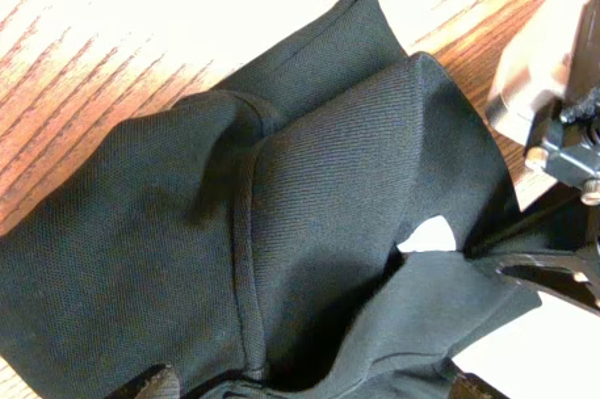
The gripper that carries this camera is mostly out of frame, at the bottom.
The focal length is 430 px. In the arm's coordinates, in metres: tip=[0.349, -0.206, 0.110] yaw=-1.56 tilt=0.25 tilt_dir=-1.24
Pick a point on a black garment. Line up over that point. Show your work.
Black garment: pixel (202, 260)
Going straight down, the gripper lands at: (271, 263)
Error right in the image ≈ -0.025 m
Error up in the image ≈ -0.001 m
Image right, in the arm's axes = (cos(yaw), sin(yaw)) = (cos(-1.56), sin(-1.56)) = (0.011, -1.000)
Image up, in the arm's axes = (-sin(yaw), cos(yaw)) = (1.000, 0.011)
Move = error right × image right + error up × image up = -0.025 × (0.011, -1.000) + (-0.001) × (1.000, 0.011) = (-0.001, 0.025) m
Goal = tip + move = (0.349, -0.206) + (-0.001, 0.025) = (0.348, -0.181) m
Length of the move = √((-0.001)² + 0.025²) = 0.025 m
Lined up before the move (within 0.02 m)? 0.025 ≥ 0.02, so no
